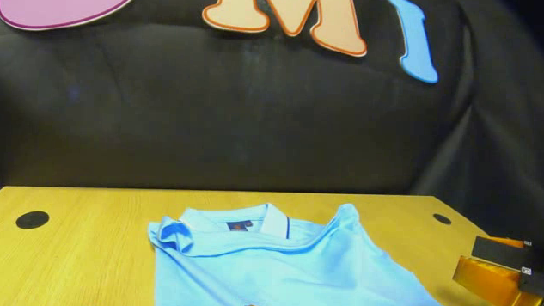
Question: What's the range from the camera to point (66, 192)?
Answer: Approximately 14.9 inches.

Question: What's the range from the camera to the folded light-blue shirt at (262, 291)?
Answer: Approximately 9.9 inches.

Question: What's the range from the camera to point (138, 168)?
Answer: Approximately 17.3 inches.

